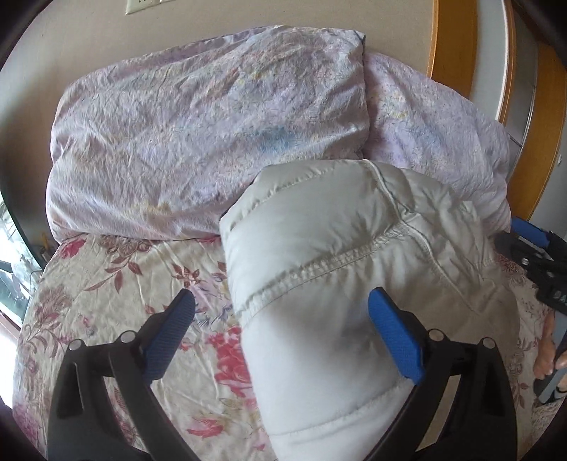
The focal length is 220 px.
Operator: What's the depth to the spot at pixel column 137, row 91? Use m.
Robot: Roughly 0.219 m.
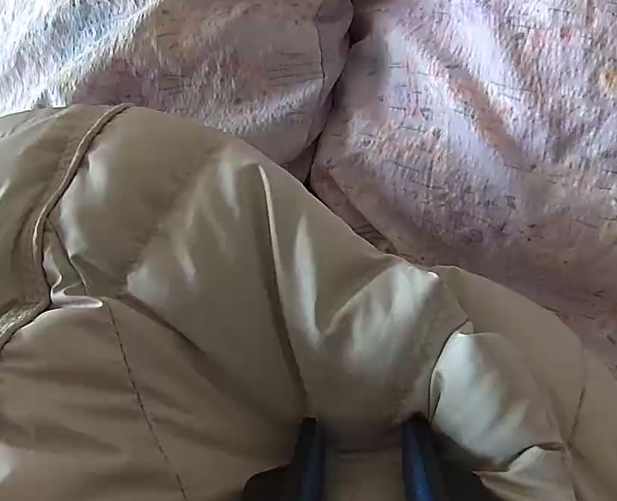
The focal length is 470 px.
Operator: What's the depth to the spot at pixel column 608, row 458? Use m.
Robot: Roughly 0.088 m.
